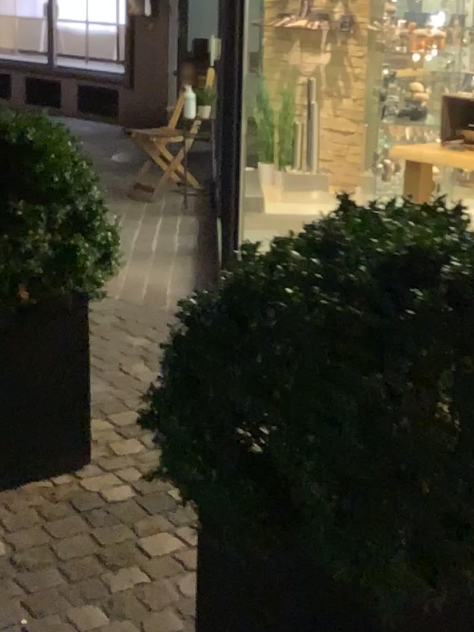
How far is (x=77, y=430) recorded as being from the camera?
3273mm

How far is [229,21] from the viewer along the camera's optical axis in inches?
173

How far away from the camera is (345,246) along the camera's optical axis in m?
1.74

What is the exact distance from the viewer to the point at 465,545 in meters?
1.50

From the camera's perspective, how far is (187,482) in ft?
5.39

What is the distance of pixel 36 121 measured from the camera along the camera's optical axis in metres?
3.05

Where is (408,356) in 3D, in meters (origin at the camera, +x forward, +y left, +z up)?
(1.53, -0.23, -0.06)

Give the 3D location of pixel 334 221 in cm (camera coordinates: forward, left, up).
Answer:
(179, -16, 15)

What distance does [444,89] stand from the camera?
4.62 m

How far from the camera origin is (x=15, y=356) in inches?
119

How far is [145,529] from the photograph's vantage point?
2.85 metres

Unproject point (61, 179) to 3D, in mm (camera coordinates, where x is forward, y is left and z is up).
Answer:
(2970, 461, 364)

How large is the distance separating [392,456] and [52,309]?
173 centimetres
